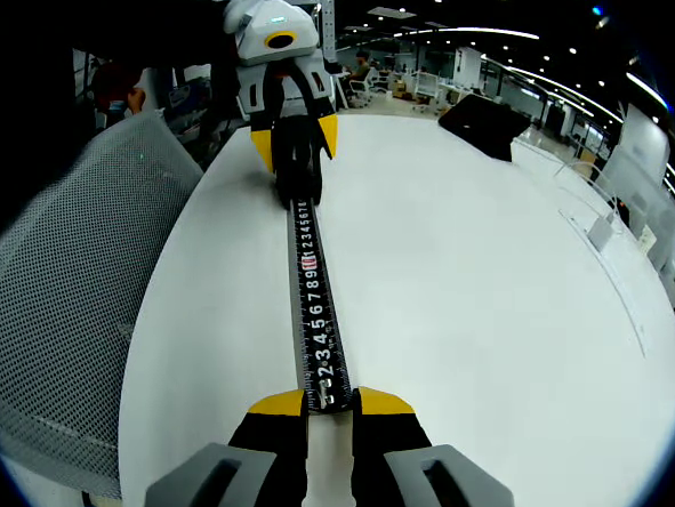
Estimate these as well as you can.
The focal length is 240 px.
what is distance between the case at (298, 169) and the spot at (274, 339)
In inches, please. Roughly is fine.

roughly 7 inches

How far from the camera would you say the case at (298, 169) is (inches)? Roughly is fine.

It's roughly 9 inches from the lens.

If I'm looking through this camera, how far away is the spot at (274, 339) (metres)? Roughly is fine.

Maybe 0.14 metres.

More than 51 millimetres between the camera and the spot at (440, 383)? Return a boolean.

true

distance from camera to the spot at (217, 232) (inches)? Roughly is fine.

It's roughly 8 inches from the lens.

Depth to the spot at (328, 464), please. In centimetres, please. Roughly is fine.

It's roughly 9 centimetres from the lens.

